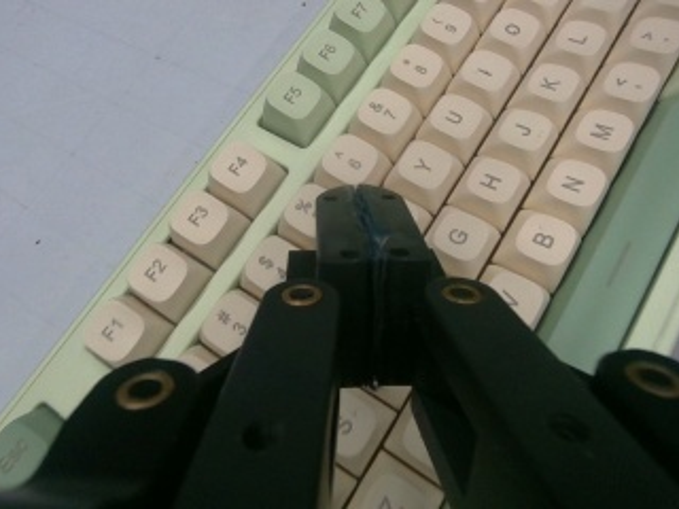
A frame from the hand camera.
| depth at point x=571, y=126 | 5 inches |
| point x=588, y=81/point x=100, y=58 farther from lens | Point x=100, y=58 |
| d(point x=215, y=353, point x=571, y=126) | 5 inches |
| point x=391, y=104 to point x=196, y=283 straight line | 3 inches |
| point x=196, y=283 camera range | 5 inches |
